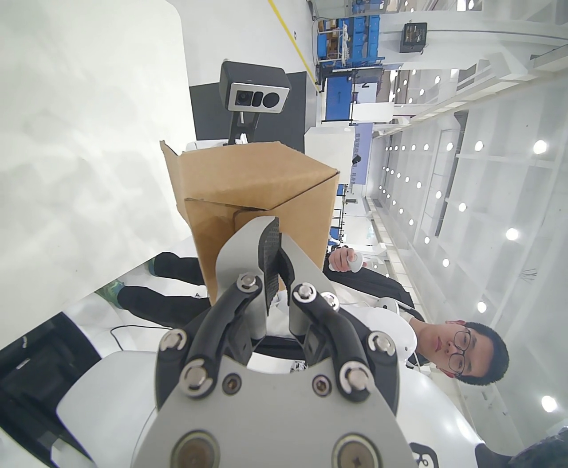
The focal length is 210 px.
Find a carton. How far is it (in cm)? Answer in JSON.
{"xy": [252, 186], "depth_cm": 12.0}
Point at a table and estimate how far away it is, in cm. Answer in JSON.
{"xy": [67, 133], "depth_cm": 32.4}
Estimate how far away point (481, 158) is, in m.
4.577
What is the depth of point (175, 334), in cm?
7.4
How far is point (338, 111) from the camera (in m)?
5.940
